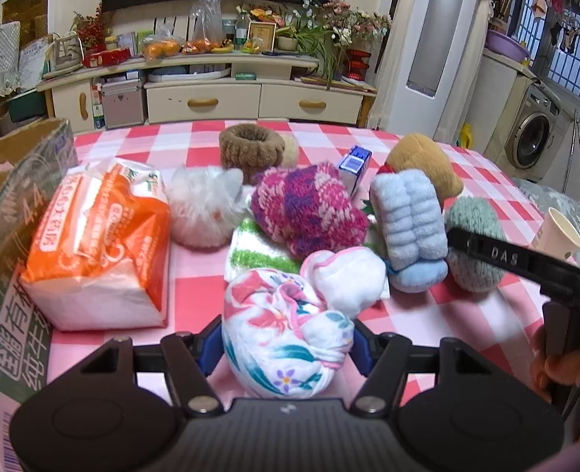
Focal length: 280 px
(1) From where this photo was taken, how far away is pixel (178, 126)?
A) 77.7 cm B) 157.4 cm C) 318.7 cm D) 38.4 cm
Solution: D) 38.4 cm
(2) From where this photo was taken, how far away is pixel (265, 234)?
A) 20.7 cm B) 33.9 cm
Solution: A) 20.7 cm
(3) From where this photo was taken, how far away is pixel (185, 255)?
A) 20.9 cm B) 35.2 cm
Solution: A) 20.9 cm
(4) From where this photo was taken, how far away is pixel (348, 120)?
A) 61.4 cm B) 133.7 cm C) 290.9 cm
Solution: B) 133.7 cm
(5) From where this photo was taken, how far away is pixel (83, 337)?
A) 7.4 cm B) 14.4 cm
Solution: B) 14.4 cm
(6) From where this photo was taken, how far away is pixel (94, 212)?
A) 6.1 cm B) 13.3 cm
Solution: B) 13.3 cm
